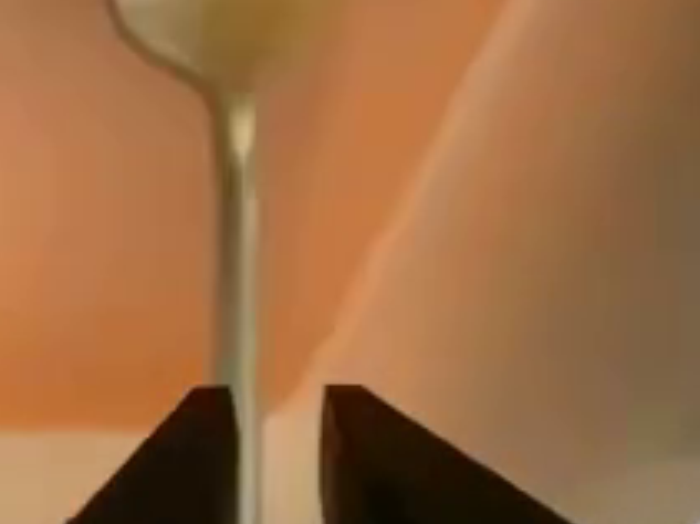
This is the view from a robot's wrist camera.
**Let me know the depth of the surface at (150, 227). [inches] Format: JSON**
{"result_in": 6.3}

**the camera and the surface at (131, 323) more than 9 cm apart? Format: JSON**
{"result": true}

